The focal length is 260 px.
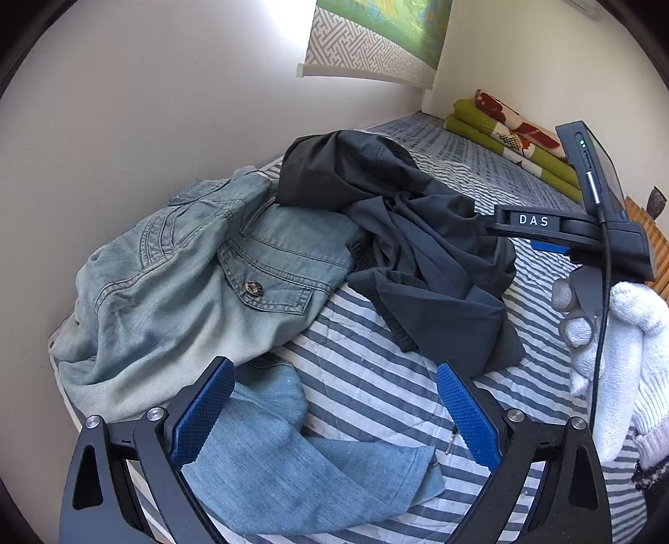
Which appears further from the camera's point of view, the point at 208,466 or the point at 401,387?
the point at 401,387

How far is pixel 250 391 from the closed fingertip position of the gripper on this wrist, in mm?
72

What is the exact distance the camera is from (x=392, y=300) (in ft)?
0.637

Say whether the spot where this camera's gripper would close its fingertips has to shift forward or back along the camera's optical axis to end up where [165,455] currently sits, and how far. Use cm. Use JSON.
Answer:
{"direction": "back", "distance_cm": 9.1}

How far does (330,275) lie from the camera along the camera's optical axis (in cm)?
26.1

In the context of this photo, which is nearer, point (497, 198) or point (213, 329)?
point (213, 329)

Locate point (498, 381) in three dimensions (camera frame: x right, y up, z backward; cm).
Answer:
(16.5, -9.9, -20.9)

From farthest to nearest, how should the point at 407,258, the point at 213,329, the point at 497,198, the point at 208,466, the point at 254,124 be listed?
the point at 497,198 > the point at 254,124 > the point at 407,258 > the point at 213,329 > the point at 208,466

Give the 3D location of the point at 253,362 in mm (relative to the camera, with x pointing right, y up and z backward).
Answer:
(-66, -63, -193)

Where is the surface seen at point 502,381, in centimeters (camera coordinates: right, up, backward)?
(17.1, -10.0, -20.9)

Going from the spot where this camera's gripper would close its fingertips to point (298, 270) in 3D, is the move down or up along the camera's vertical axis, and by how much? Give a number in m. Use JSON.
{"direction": "up", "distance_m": 0.047}

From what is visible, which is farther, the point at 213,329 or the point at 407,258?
the point at 407,258

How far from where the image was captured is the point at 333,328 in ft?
0.772

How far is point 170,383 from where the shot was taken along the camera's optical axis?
0.424 feet

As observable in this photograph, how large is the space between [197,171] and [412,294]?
1.142 ft

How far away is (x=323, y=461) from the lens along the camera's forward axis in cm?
13.1

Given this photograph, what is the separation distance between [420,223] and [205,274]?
0.636 feet

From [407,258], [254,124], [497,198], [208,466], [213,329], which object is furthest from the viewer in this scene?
[497,198]

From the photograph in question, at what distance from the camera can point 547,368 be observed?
220mm

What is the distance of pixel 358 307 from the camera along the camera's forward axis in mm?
254

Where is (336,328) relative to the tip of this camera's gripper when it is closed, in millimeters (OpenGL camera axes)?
(2, -7, -105)

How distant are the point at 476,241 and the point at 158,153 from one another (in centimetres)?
38.9

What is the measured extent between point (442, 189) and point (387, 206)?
0.190 ft

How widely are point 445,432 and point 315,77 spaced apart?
0.635 metres

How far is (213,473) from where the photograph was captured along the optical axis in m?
0.109

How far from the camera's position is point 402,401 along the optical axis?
0.194 metres

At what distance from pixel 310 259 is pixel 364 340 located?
10.1 cm
